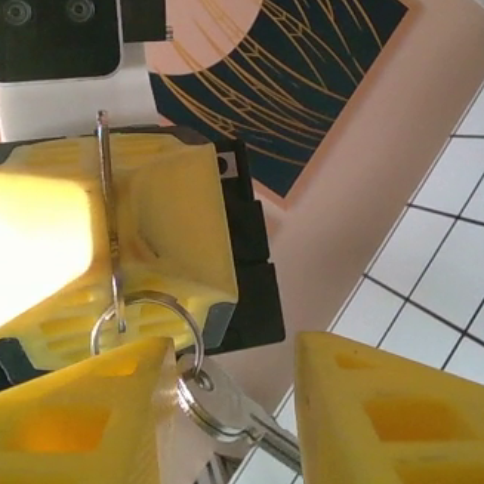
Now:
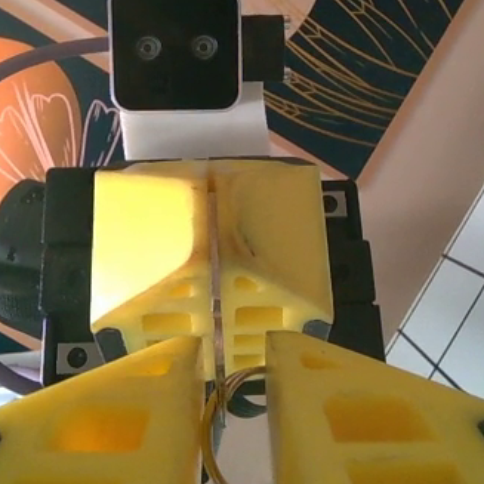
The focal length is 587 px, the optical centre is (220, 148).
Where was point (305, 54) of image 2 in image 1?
[242, 71]
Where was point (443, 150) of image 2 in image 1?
[367, 172]
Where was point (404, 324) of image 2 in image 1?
hidden
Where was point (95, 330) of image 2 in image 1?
moved
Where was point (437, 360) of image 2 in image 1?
hidden
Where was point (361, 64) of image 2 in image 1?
[296, 85]
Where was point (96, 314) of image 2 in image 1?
moved
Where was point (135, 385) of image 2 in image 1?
on the gripper
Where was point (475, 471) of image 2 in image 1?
on the gripper
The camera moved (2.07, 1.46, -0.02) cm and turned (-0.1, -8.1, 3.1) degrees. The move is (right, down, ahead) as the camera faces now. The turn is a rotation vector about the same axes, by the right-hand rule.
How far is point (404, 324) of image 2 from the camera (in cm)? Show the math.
Same point in image 1: hidden, so can't triangulate
Depth ≈ 66.5 cm
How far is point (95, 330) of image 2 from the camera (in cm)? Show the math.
Same point in image 1: it moved, so can't triangulate
Depth ≈ 12.0 cm
